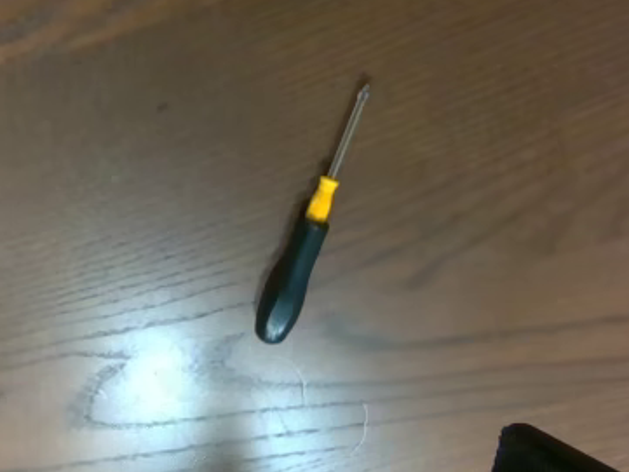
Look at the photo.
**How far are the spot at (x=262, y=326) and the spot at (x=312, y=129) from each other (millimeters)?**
around 113 millimeters

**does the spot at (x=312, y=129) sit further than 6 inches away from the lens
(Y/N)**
Y

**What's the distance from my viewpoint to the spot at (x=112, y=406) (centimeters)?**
around 34.1 centimeters

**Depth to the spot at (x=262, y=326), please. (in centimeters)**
around 32.2 centimeters

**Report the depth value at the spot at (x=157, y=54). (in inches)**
around 11.4 inches

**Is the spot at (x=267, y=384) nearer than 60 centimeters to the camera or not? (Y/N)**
Y

